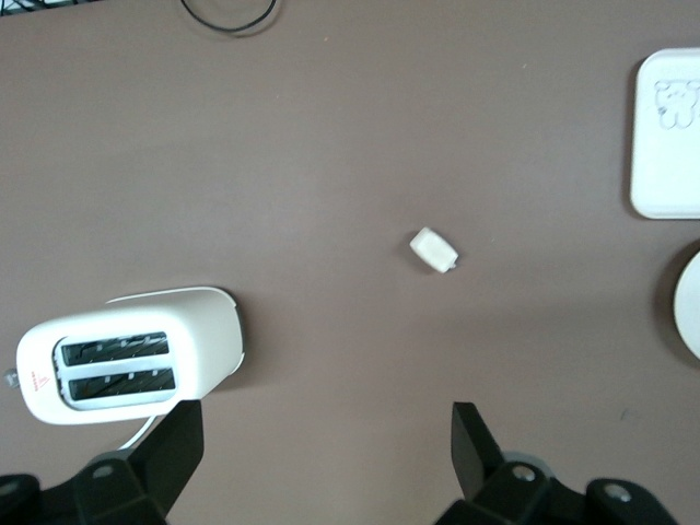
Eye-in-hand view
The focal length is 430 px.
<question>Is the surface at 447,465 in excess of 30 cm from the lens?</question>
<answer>yes</answer>
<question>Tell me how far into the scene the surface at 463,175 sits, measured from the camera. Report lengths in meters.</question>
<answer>0.595 m</answer>
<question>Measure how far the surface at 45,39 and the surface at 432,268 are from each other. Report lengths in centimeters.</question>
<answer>65.7 cm</answer>
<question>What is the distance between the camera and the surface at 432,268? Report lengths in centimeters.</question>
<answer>60.7 cm</answer>
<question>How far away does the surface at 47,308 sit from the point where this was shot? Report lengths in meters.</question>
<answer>0.648 m</answer>
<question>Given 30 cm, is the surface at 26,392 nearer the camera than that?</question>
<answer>no</answer>
